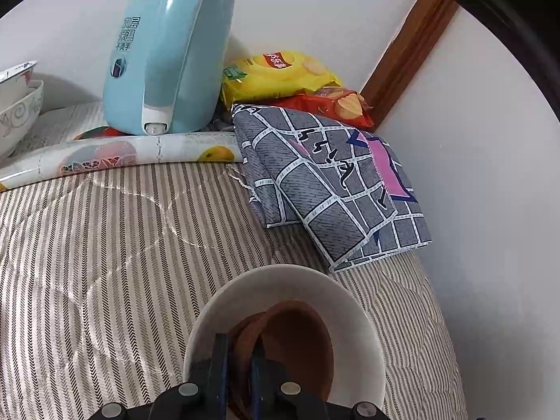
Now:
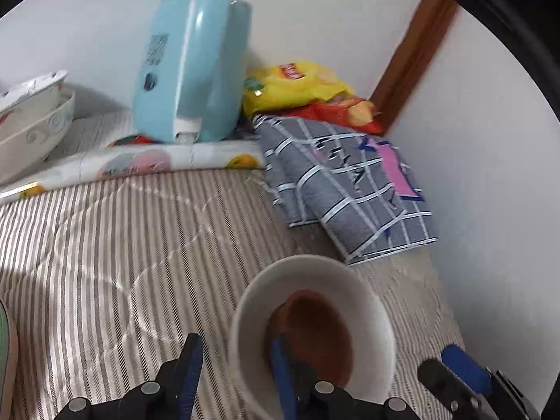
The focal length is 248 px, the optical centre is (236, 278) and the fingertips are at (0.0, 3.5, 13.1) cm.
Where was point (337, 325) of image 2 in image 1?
[319, 338]
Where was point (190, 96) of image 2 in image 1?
[158, 82]
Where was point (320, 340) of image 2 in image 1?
[301, 354]
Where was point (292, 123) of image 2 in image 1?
[272, 112]
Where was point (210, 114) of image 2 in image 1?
[181, 103]
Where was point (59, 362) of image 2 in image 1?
[12, 380]
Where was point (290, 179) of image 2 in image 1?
[269, 174]
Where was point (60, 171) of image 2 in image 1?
[21, 167]
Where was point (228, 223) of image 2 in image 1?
[196, 223]
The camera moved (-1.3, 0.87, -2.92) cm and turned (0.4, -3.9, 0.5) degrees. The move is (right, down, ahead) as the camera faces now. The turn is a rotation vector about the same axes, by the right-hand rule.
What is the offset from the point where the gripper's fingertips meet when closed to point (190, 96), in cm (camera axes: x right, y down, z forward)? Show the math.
In image 1: (158, 82)
Lens distortion: too large to triangulate
Depth by eye ≈ 18.0 cm
Right of the camera ≈ -4.2 cm
Down from the camera ≈ -16.7 cm
From the fingertips = (right, down, depth) − fingertips = (-4.2, -16.7, 18.0) − (0.0, 3.5, 13.1) = (-4.2, -20.2, 4.9) cm
Would the fingertips close on that exact spot? no
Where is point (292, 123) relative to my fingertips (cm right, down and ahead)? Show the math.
In image 1: (272, 112)
Lens distortion: large, but it mostly cancels out here
Without the rotation = (272, 112) rotated by (-0.4, 3.9, -0.5) degrees = (288, 112)
Disparity in y = 112 − 123 = -11 px
Pixels from centre = 112 − 278 = -166 px
Depth = (focal length × move down − pixels from centre × move ahead) / disparity = (248 × 0.87 − (-166) × (-2.92)) / (-11) = (215.76 − 484.72) / (-11) = -268.96 / (-11) = 24.5 cm
Right of the camera ≈ 6.6 cm
Down from the camera ≈ -18.2 cm
From the fingertips = (right, down, depth) − fingertips = (6.6, -18.2, 24.5) − (0.0, 3.5, 13.1) = (6.6, -21.7, 11.4) cm
Would the fingertips close on that exact spot? no
